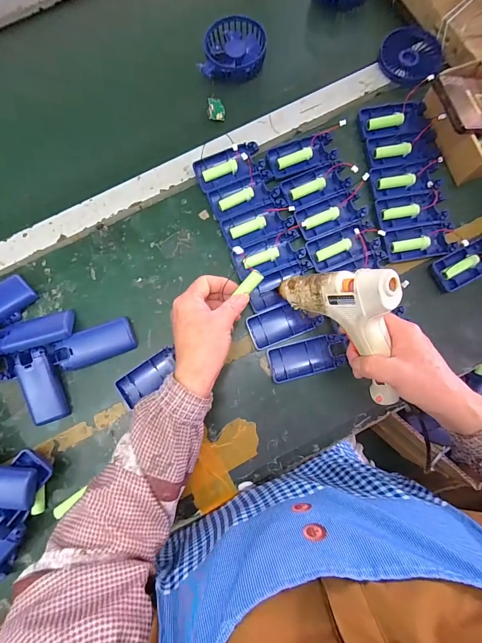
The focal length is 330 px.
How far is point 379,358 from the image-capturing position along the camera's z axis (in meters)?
0.310

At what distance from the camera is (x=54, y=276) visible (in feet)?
1.466

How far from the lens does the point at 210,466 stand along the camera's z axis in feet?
1.357

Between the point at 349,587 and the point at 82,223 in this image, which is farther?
the point at 82,223

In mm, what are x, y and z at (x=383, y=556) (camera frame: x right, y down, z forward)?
(95, 157, 221)

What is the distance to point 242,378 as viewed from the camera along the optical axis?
429 millimetres

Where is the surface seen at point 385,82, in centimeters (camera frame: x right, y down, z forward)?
(20.8, -34.4, 47.6)

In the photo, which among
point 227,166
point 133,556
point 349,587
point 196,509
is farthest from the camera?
point 227,166

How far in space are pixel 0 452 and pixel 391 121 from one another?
26.79 inches

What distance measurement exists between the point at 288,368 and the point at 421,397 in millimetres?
162

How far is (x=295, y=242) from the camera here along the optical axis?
1.451ft

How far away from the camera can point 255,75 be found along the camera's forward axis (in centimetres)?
47.7

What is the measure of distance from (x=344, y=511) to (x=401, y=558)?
0.175ft

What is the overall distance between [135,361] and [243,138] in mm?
341

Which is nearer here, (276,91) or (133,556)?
(133,556)

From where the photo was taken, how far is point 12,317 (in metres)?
0.427

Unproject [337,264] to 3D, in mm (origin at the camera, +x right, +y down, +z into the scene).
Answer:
(129, -77, 441)

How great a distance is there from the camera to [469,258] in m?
0.436

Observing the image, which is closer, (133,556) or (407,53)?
(133,556)

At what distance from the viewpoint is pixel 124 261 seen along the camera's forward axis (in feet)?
1.474

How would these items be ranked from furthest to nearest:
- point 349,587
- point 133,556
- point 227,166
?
point 227,166
point 133,556
point 349,587

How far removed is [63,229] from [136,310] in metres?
0.153

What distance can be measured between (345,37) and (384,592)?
2.281 feet
